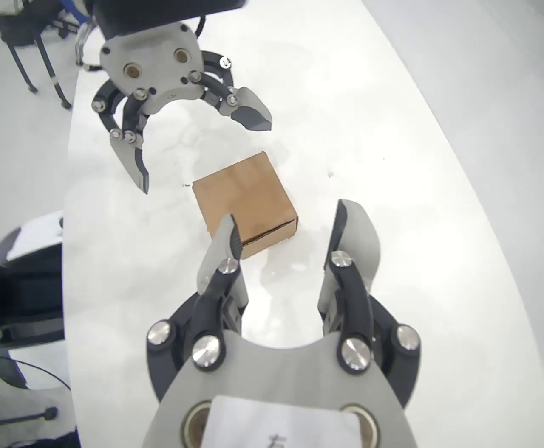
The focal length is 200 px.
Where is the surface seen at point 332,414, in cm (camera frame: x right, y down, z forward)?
(1.2, 4.7, 4.4)

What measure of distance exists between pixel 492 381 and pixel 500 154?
4.119 feet

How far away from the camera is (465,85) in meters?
1.102

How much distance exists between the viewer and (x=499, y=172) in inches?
37.66

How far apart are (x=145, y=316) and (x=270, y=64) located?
0.435 m

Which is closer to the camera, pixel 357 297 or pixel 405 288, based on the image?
pixel 357 297

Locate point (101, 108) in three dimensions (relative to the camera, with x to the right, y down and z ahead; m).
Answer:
(-0.136, -0.079, 0.144)

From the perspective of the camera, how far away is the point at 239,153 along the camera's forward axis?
0.305 metres

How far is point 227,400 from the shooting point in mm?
46

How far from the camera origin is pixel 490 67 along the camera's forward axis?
112.7 cm

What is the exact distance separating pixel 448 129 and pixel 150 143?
1.330 m

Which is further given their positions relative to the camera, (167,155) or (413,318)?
(167,155)

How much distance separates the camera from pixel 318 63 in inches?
13.56

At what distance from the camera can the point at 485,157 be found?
98.1 centimetres

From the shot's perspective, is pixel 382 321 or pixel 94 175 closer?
pixel 382 321

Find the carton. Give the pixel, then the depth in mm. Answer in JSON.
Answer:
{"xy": [244, 204], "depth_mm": 195}

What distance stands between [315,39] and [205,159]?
0.296 m

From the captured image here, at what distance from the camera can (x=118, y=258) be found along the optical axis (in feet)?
0.899
